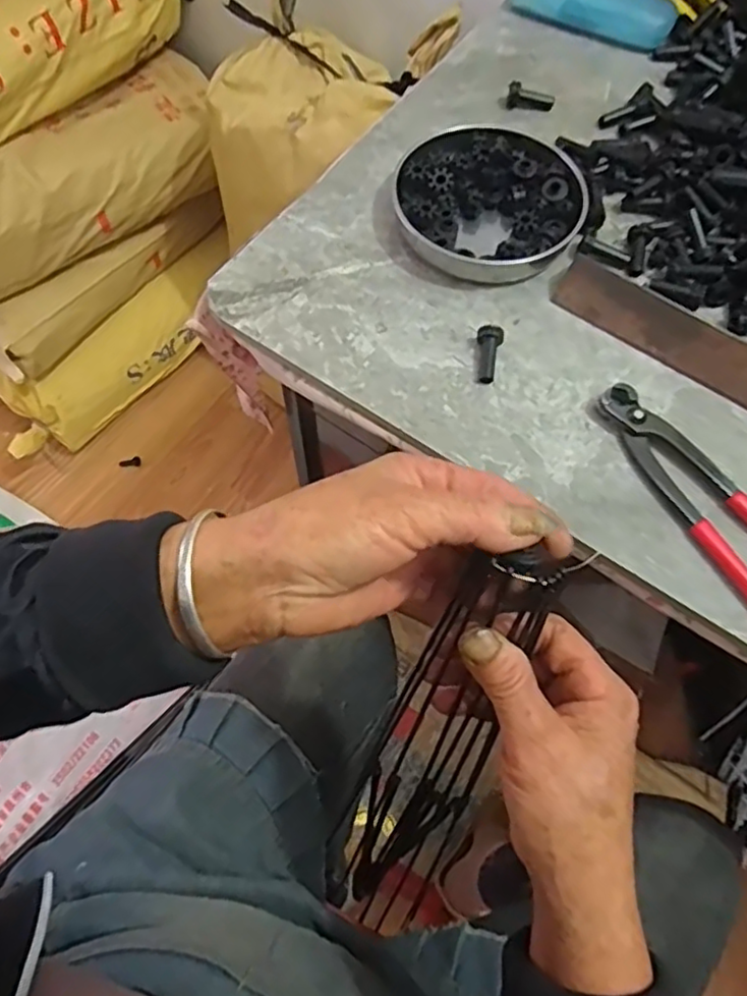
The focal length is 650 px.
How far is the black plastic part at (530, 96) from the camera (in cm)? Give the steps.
Edges: (506, 96), (555, 99)
Actual size ≈ 4.1 cm
Size in the image = √((555 - 506)² + (99 - 96)²) = 49 px
Distance = focal length · actual size / size in the image = 650 · 4.1 / 49 = 54.4 cm
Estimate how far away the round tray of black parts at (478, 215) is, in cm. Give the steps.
Edges: (393, 205), (590, 205)
Actual size ≈ 14.6 cm
Size in the image = 590 - 393 = 197 px
Distance = focal length · actual size / size in the image = 650 · 14.6 / 197 = 48.2 cm
